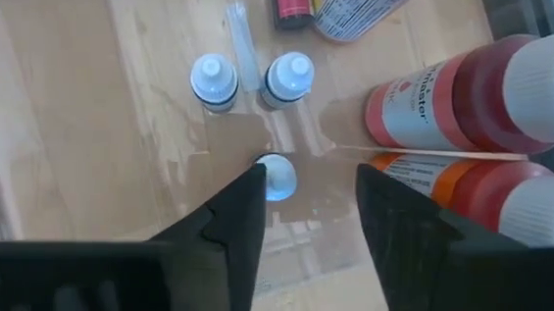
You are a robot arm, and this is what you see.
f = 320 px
If the small bottle located at column 214, row 74 were moved slightly leftward in the frame, would it get farther from the cap located at column 549, row 74 in the image?
yes
To carry the small bottle located at column 214, row 74 over to the cap located at column 549, row 74, should the arm head toward the left side of the frame?
no
